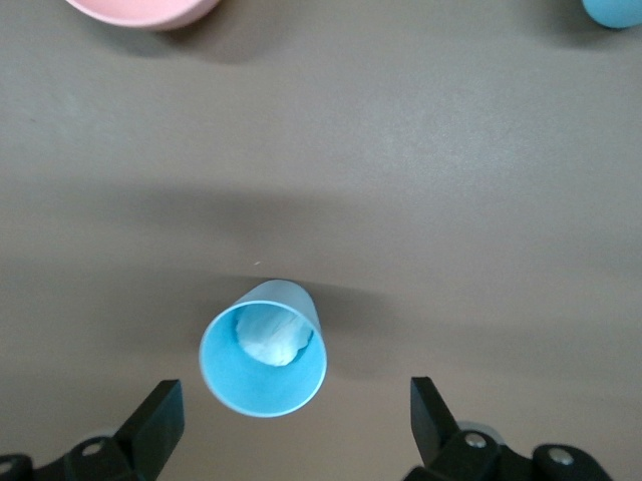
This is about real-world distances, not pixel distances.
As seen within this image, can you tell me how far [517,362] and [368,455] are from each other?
5.81 inches

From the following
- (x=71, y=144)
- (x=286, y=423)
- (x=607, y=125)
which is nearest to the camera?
(x=607, y=125)

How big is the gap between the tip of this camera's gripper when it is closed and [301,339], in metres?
0.12

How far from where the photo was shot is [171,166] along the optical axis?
29.5 cm

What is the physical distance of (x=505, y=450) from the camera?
4.16 inches

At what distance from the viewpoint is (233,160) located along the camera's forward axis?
29.2 centimetres

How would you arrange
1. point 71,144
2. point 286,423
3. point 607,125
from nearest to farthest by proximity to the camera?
point 607,125 → point 71,144 → point 286,423

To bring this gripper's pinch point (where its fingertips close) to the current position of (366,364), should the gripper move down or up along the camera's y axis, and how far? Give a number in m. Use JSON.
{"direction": "down", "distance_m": 0.040}

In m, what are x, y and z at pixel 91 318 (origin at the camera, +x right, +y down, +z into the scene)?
(-0.194, 0.064, 0.323)

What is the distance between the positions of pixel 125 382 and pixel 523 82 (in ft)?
1.29

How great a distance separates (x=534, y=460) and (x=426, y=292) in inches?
8.15

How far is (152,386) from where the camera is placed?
33.1 cm

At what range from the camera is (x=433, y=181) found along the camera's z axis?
287 millimetres

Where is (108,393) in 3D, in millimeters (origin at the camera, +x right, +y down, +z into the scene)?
(-187, 132, 335)

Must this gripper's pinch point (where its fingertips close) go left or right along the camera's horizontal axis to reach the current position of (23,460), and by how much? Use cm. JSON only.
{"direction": "left", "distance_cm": 6.7}

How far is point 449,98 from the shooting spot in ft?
0.90

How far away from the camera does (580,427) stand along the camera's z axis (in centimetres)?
31.7

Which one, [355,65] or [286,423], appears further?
[286,423]

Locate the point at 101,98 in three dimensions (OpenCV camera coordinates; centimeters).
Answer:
(-16.6, -10.8, 28.8)

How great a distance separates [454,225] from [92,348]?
315 millimetres

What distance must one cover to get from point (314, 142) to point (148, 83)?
13.0 cm

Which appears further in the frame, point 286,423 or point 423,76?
point 286,423

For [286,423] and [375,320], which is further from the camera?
[286,423]

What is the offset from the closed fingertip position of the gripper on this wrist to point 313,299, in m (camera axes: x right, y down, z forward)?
(0.003, -0.014, 0.146)

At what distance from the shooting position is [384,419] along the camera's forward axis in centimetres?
32.5

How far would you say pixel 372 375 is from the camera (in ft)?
1.04

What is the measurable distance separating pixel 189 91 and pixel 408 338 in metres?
0.25
